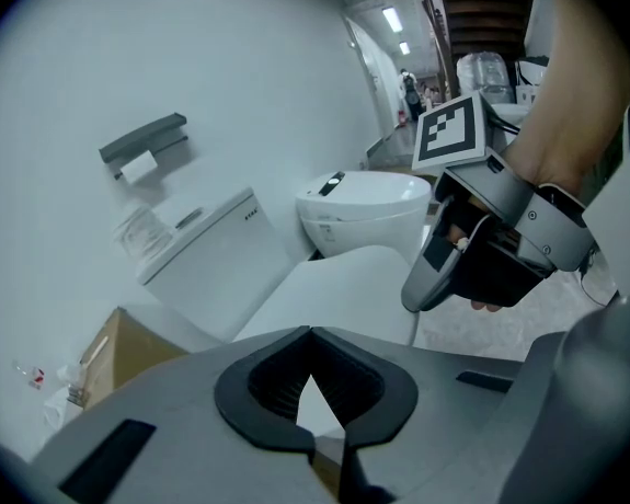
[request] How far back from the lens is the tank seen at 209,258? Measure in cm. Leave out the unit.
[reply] 35.0
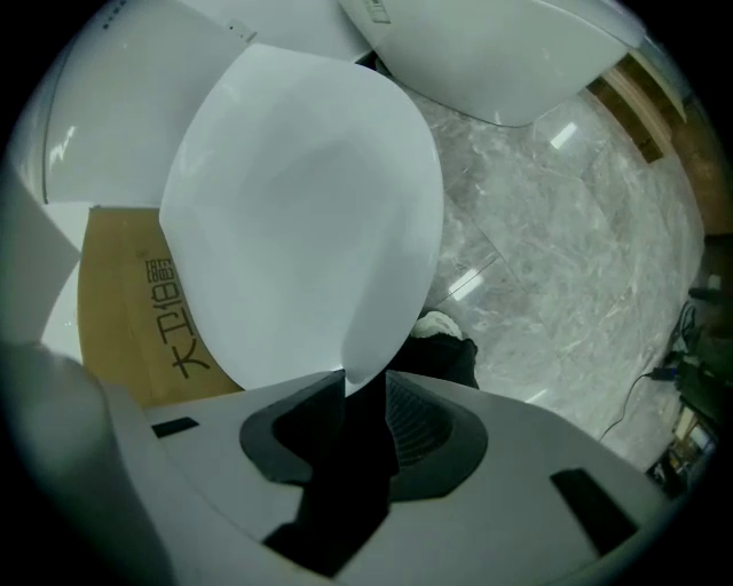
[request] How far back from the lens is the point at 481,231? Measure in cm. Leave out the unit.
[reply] 40.1
